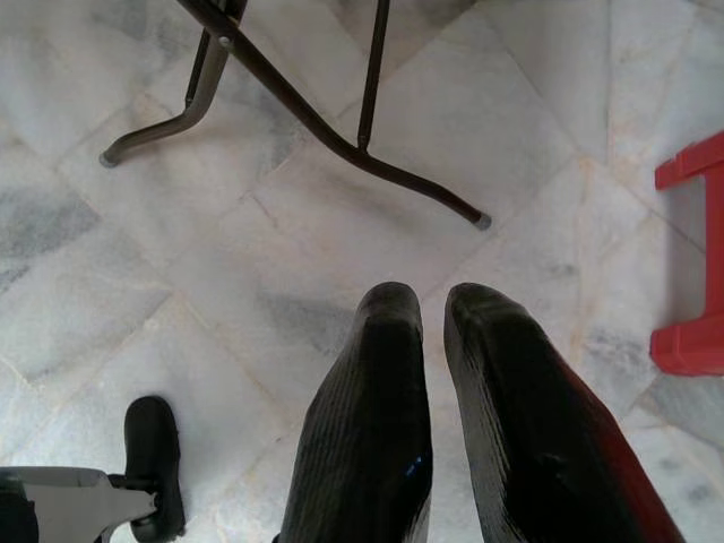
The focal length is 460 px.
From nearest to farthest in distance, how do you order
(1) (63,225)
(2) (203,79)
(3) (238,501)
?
(2) (203,79)
(3) (238,501)
(1) (63,225)

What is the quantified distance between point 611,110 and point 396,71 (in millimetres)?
387

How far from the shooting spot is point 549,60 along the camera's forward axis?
2.727ft

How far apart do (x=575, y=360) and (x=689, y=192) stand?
1.168 feet

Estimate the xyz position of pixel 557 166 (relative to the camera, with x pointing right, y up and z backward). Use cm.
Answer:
(33.2, 17.3, -77.1)

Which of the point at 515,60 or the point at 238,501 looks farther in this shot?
the point at 515,60

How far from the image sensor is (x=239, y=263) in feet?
2.38

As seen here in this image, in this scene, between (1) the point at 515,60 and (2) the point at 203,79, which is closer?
(2) the point at 203,79

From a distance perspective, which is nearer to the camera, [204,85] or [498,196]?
[204,85]

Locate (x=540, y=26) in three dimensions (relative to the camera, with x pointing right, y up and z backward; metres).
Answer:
(0.337, 0.457, -0.853)

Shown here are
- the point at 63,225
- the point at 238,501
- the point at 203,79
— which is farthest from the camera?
the point at 63,225

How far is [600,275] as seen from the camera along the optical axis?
727mm

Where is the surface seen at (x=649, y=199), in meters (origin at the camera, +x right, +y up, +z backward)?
(0.484, 0.116, -0.760)

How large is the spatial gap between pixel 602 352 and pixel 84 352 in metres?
0.80

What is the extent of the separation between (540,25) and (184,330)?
84.1cm

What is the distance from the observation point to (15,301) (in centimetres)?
71.8

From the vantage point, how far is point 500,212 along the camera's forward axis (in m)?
0.75

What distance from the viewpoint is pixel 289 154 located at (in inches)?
30.22

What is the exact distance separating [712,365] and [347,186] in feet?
1.91

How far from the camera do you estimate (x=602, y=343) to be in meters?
0.70

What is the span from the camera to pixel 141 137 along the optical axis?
0.66m

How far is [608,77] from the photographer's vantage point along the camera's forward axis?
818 mm

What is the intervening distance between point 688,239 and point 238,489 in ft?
2.65
